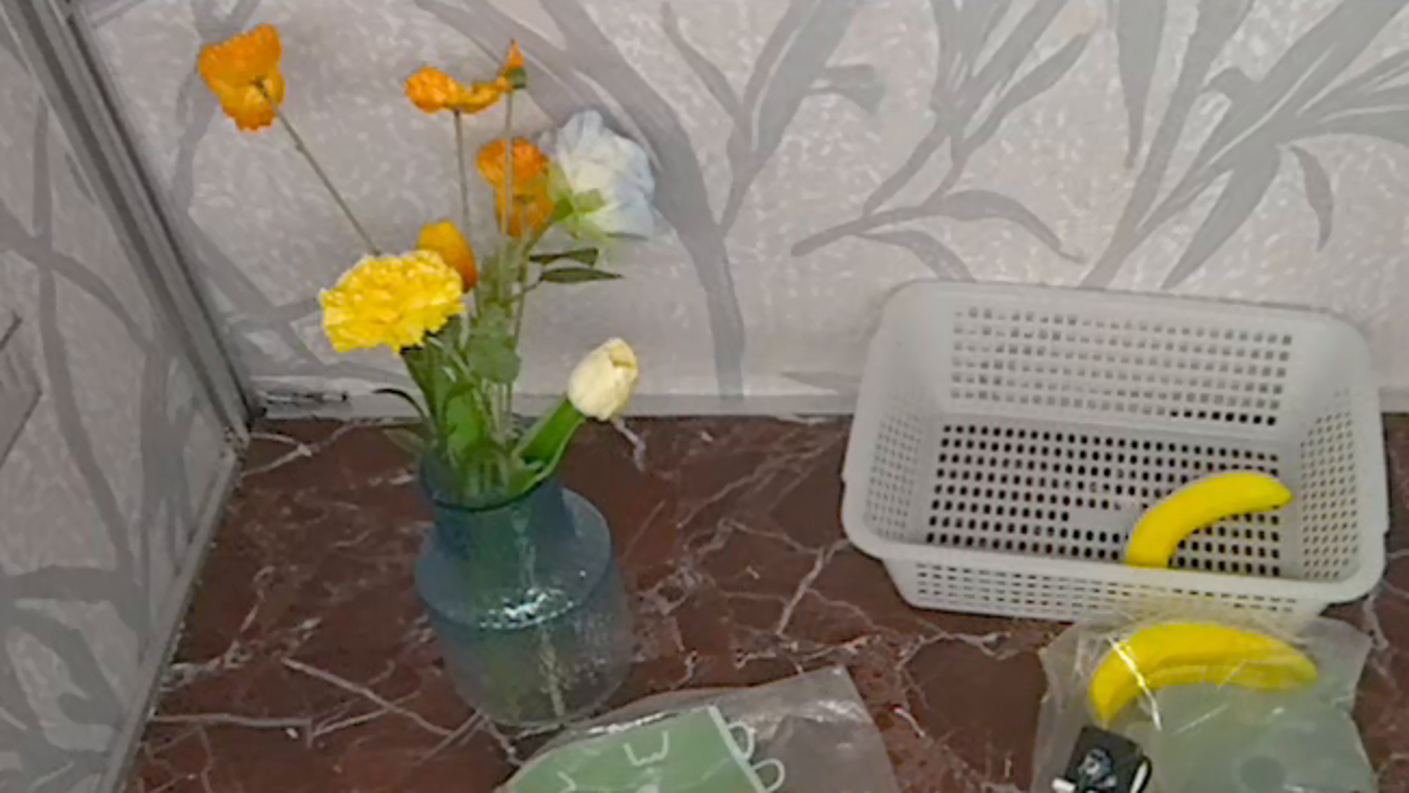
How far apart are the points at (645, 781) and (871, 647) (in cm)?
19.9
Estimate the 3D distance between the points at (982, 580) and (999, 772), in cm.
12.5
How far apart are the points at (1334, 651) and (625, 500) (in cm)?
53.0
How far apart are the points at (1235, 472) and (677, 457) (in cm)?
42.1
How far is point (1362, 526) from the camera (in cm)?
102.5
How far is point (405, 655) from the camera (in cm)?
109.0
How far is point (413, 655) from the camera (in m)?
1.090
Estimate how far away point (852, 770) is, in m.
1.014
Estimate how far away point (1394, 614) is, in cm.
111.1
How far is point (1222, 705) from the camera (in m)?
1.001
